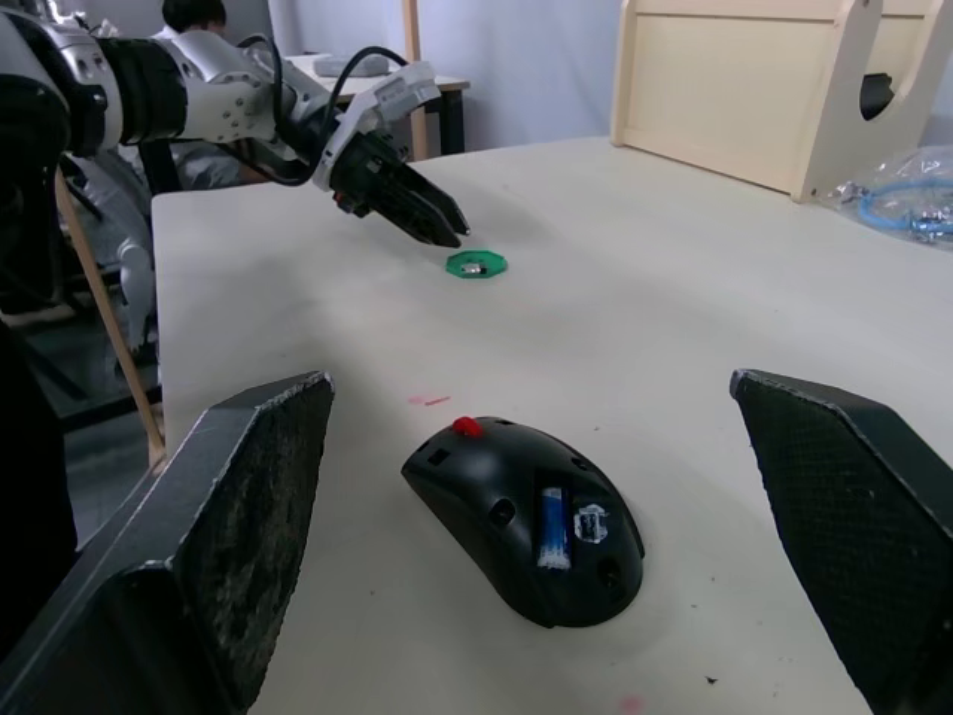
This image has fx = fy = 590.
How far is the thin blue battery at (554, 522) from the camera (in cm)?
21.9
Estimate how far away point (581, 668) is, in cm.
18.7
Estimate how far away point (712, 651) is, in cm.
18.9
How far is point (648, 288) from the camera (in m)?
0.426
